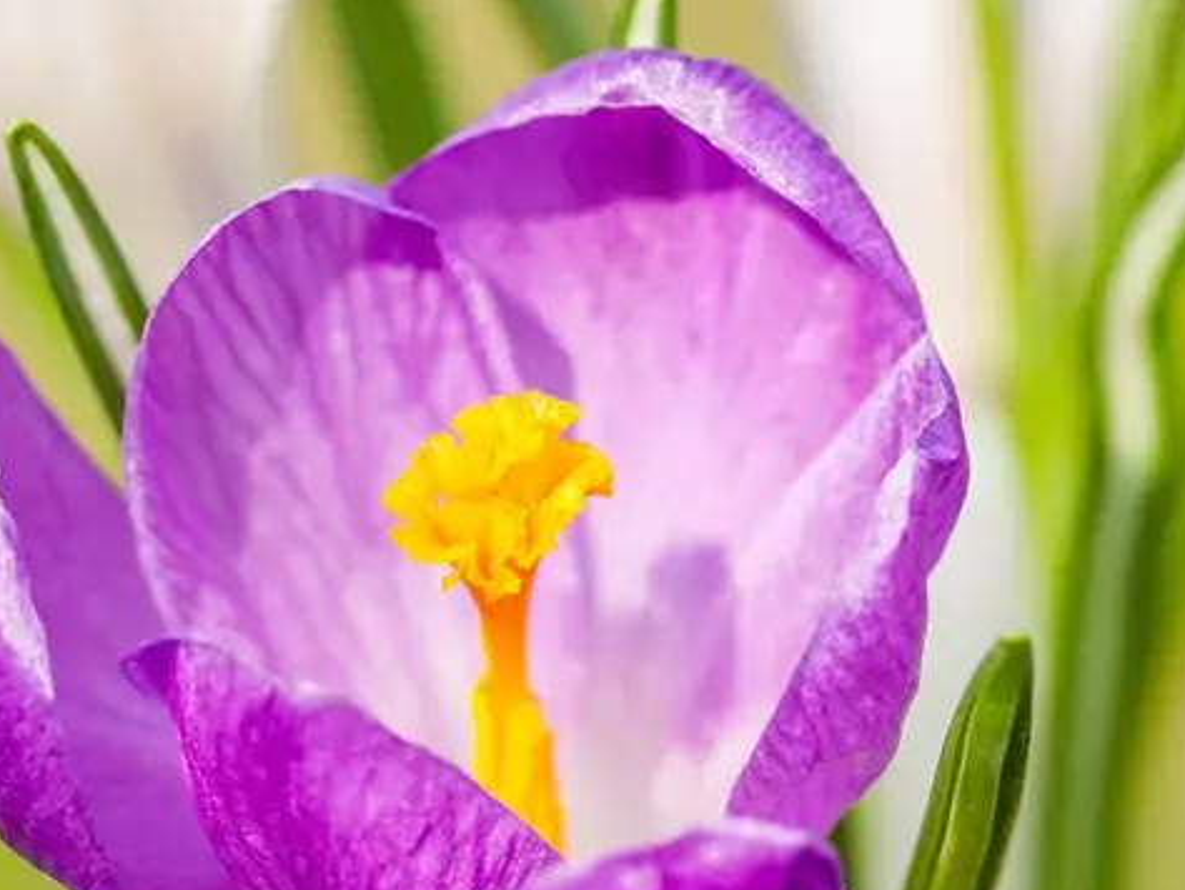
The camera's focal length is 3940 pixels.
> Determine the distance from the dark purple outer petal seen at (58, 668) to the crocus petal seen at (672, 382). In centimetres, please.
3.4 cm
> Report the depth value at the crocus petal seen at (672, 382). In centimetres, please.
19.1 cm
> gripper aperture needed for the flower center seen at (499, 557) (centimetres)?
1.0 cm
